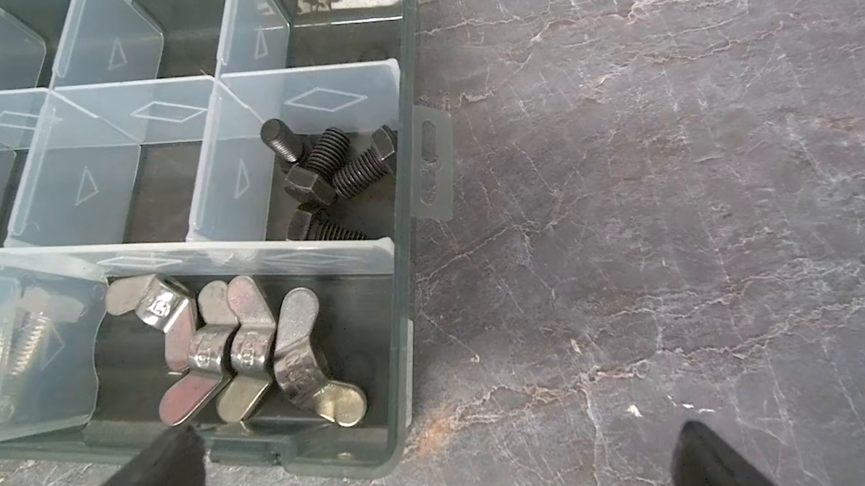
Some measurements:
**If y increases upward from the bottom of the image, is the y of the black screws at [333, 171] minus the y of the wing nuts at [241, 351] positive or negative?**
positive

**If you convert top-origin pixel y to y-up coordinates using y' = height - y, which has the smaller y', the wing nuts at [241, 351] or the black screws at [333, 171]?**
the wing nuts

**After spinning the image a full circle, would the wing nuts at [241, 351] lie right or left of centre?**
left

